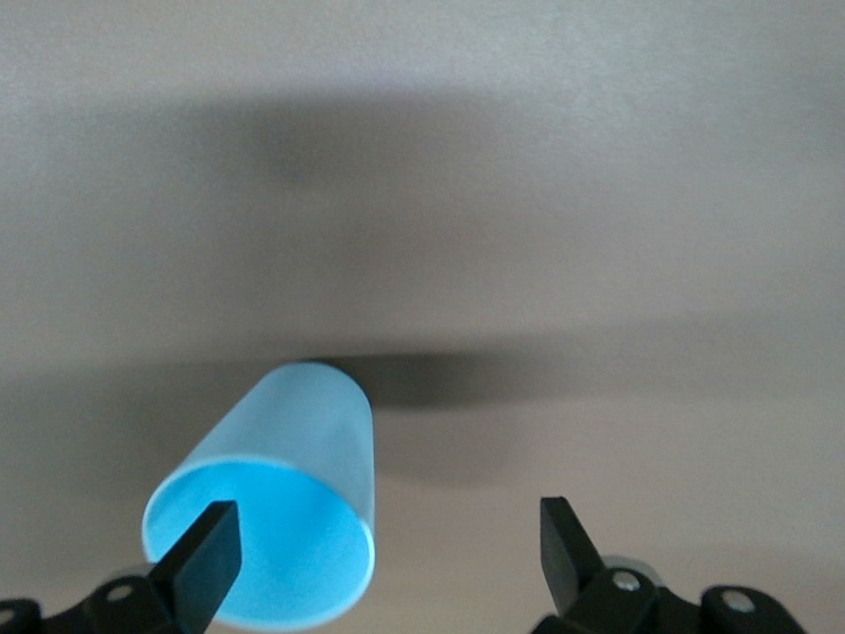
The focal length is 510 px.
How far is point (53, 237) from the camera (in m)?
0.209
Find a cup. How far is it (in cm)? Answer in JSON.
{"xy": [288, 455], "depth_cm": 16.0}
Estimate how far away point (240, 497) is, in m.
0.211
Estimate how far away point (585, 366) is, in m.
0.227
